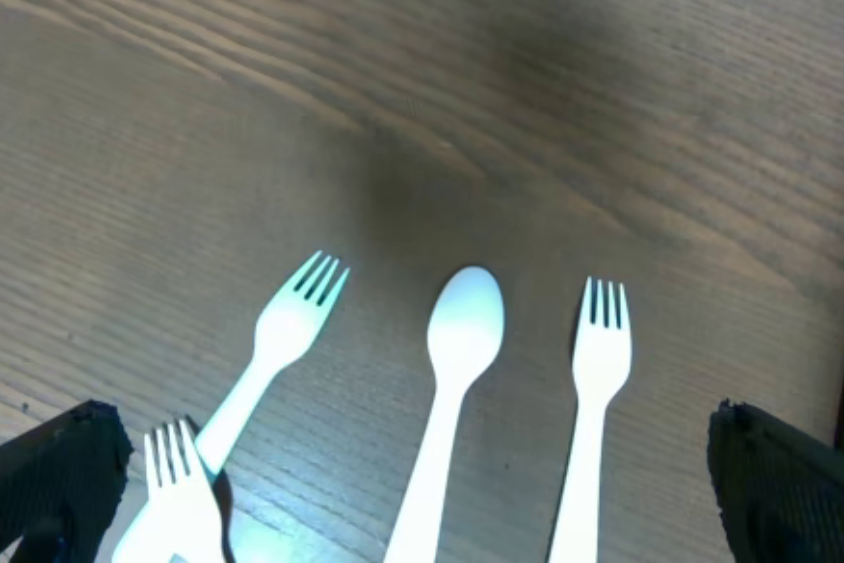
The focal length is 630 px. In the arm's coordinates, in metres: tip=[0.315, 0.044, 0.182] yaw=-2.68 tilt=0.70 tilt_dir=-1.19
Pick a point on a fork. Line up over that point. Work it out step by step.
Fork: at (602, 344)
Going straight down, the gripper lands at: (381, 392)
Offset right in the image: about 0.099 m
Offset up in the image: about 0.022 m
Image right, in the arm's axes = (cos(yaw), sin(yaw)) = (cos(-2.68), sin(-2.68)) = (-0.895, -0.445)
Image up, in the arm's axes = (-sin(yaw), cos(yaw)) = (0.445, -0.895)
Move = offset right * image right + offset up * image up = 0.099 * (-0.895, -0.445) + 0.022 * (0.445, -0.895) = (-0.079, -0.064) m
Goal = tip + move = (0.315, 0.044) + (-0.079, -0.064) = (0.236, -0.020) m
Length of the move = sqrt((-0.079)^2 + (-0.064)^2) = 0.102 m
Lined up to begin with (within 0.02 m)? 0.102 >= 0.02, so no
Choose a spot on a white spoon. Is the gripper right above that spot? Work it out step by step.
White spoon: at (469, 313)
Going straight down, the gripper lands at: (381, 392)
Offset right in the image: about 0.039 m
Offset up in the image: about 0.035 m
Image right, in the arm's axes = (cos(yaw), sin(yaw)) = (cos(-2.68), sin(-2.68)) = (-0.895, -0.445)
Image up, in the arm's axes = (-sin(yaw), cos(yaw)) = (0.445, -0.895)
Move = offset right * image right + offset up * image up = 0.039 * (-0.895, -0.445) + 0.035 * (0.445, -0.895) = (-0.019, -0.049) m
Goal = tip + move = (0.315, 0.044) + (-0.019, -0.049) = (0.296, -0.005) m
Length of the move = sqrt((-0.019)^2 + (-0.049)^2) = 0.053 m
Lined up (within 0.02 m)? 0.053 >= 0.02, so no
